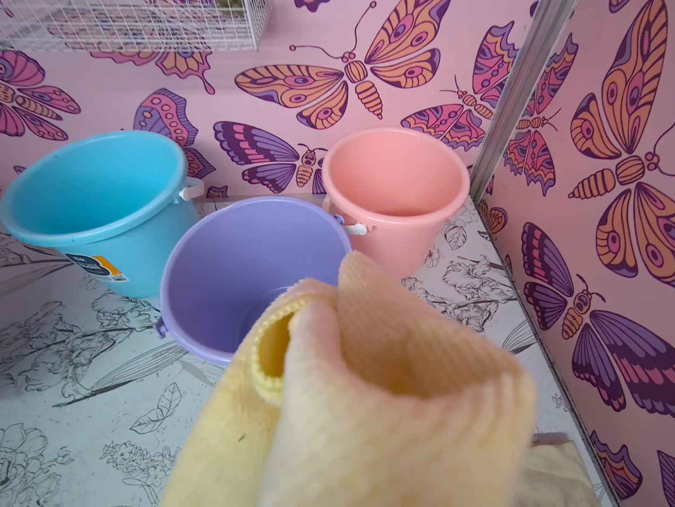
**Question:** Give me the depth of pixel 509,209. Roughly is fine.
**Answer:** Approximately 22 in.

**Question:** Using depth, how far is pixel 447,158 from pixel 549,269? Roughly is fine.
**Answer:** Approximately 10 in.

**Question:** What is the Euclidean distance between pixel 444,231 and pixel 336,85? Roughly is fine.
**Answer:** Approximately 13 in.

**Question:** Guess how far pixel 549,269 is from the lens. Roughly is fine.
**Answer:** Approximately 18 in.

